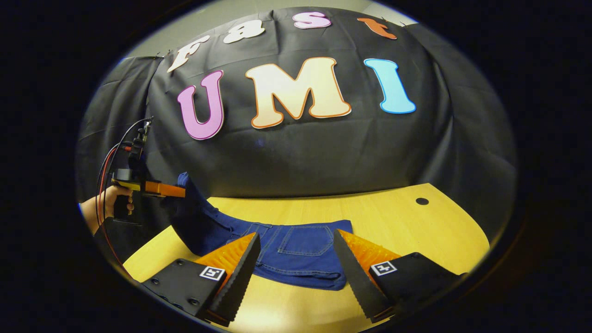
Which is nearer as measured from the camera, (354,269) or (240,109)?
(354,269)

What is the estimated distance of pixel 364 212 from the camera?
1.456 feet

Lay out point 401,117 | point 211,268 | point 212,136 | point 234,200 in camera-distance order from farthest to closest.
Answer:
point 234,200, point 212,136, point 401,117, point 211,268

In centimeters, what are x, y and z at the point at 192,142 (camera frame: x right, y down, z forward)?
(-50.9, -15.5, 57.9)

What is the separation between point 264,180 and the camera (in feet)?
2.023

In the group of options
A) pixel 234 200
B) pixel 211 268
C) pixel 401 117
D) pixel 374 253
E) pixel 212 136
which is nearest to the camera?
pixel 211 268

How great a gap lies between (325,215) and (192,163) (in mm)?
695

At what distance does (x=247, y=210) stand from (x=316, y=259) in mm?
402

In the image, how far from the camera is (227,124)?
528 mm

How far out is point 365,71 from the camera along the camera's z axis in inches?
15.74

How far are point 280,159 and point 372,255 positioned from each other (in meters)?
0.510

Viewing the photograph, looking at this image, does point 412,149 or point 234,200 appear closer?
point 412,149

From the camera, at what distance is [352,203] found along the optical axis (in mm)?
517

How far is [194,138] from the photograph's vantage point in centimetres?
56.3

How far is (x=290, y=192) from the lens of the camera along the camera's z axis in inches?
24.60

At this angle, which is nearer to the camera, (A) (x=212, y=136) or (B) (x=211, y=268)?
(B) (x=211, y=268)

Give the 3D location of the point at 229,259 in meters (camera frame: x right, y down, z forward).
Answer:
(-0.050, 0.076, 0.083)

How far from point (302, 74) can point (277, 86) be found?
108 mm

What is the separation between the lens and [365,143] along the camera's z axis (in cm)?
49.4

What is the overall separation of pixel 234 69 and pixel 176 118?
0.418 metres

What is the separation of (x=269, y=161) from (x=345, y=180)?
1.020 ft

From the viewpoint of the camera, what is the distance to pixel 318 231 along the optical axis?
0.362m

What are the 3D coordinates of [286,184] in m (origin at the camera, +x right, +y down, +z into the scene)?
(-0.043, 0.067, 0.609)
